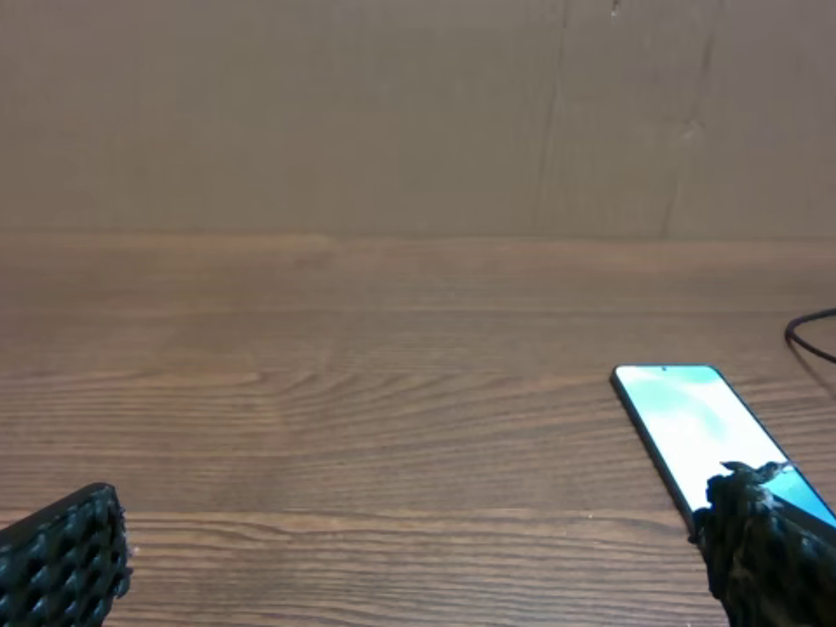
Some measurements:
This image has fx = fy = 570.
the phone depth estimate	344 mm
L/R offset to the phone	Right by 185 mm
